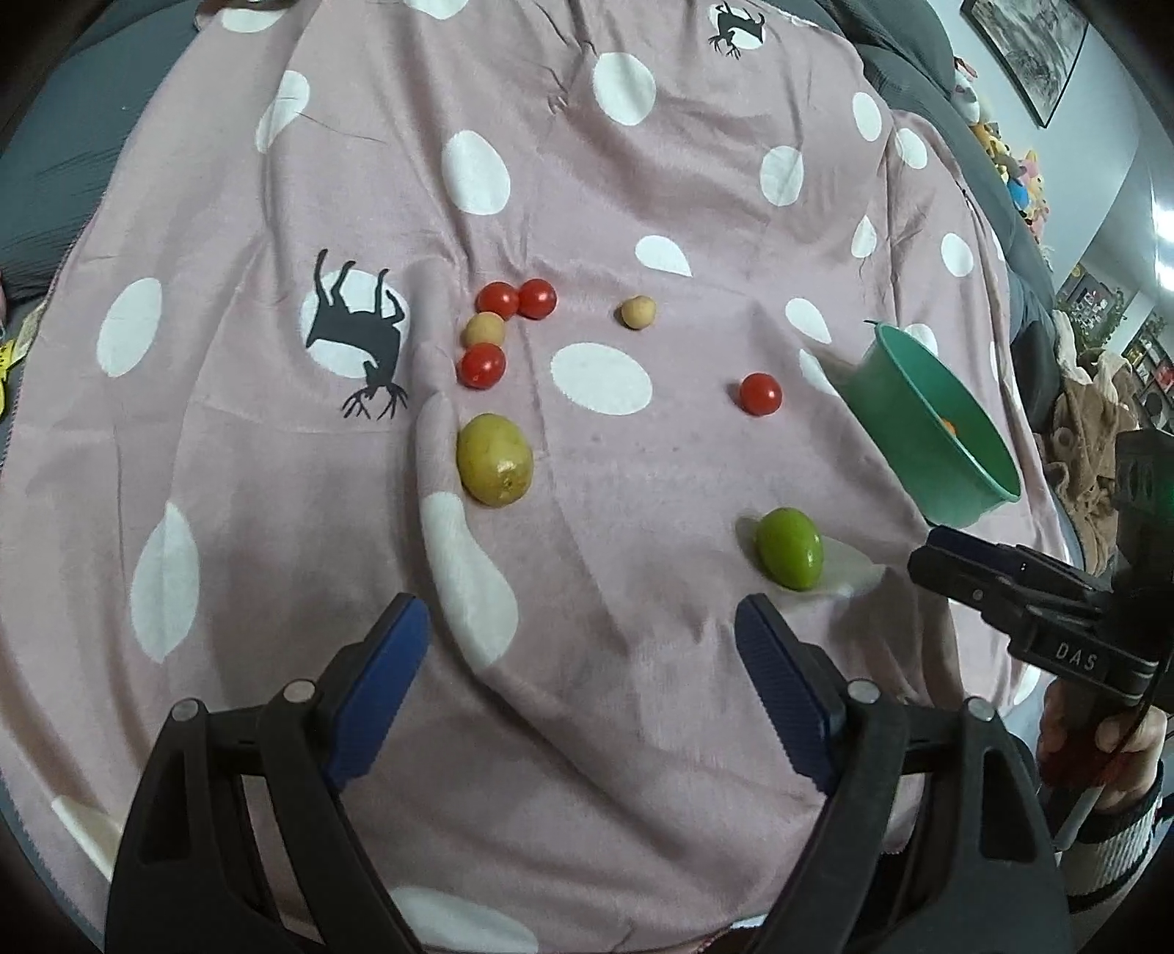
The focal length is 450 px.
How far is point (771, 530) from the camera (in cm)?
21.3
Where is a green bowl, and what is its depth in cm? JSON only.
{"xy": [899, 392], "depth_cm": 26.9}
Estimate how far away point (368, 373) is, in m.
0.225
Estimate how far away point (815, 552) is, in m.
0.202
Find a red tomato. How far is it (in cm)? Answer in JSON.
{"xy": [483, 365], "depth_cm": 24.0}
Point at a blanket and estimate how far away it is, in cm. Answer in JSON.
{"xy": [230, 468], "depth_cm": 15.5}
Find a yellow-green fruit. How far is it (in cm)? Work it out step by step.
Position in the image: (495, 459)
Endpoints: (471, 421), (515, 500)
Apparent size = √((515 − 471)² + (500 − 421)²) = 90 px
Real size ≈ 4.0 cm
Depth = focal length × real size / apparent size = 450 × 4.0 / 90 = 20.0 cm
